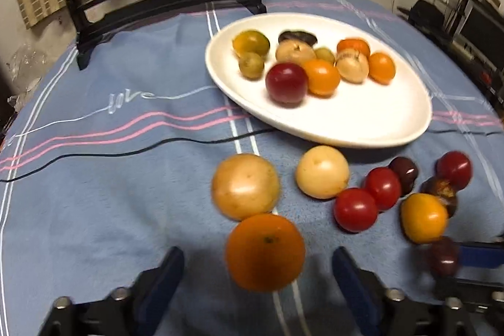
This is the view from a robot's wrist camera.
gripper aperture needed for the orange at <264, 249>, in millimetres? 43 mm
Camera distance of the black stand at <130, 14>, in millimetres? 278 mm
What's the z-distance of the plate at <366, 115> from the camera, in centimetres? 19.9 cm
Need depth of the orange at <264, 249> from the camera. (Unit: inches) 4.3 in
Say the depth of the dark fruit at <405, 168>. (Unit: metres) 0.150 m
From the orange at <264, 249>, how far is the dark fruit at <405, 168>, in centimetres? 12.8 cm
